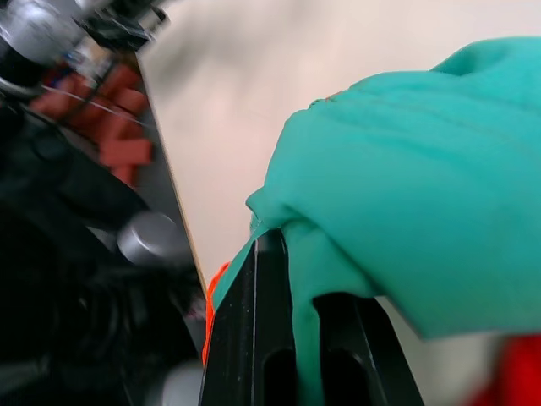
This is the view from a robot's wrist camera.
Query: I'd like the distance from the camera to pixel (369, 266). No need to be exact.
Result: About 7 cm
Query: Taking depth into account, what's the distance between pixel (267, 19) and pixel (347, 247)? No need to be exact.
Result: About 35 cm
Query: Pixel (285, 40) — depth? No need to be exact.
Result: About 33 cm
